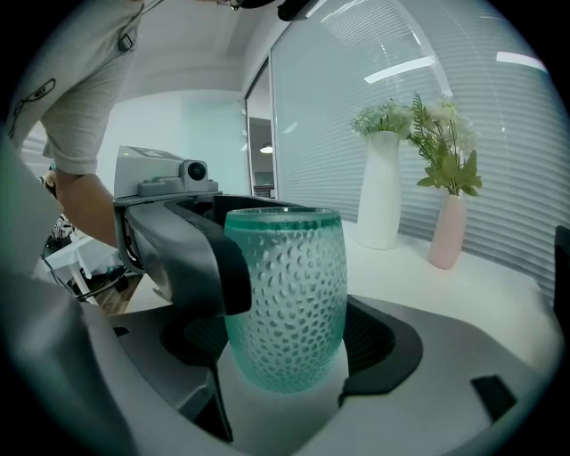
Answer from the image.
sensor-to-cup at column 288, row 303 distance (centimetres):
4.9
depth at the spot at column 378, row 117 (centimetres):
16.2
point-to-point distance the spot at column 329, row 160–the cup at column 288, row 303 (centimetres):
72.4
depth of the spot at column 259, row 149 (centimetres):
186.4
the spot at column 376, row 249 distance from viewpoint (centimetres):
25.2
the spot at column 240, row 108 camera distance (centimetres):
157.9
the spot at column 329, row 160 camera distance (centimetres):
62.8
